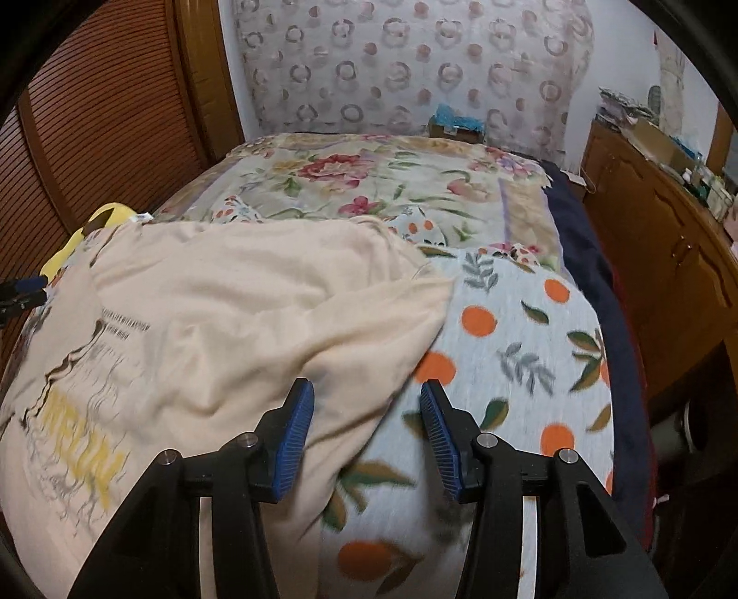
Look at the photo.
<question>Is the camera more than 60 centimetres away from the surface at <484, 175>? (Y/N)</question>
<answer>Y</answer>
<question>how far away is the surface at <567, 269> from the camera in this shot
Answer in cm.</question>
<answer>60.9 centimetres.</answer>
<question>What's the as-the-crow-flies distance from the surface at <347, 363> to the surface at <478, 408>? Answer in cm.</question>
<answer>My estimate is 6.0 centimetres.</answer>
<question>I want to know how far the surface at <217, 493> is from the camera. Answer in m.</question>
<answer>Depth: 0.051 metres.</answer>
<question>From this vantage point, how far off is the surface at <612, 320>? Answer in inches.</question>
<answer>It's about 19.9 inches away.</answer>
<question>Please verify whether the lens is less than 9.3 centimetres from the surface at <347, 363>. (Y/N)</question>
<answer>N</answer>
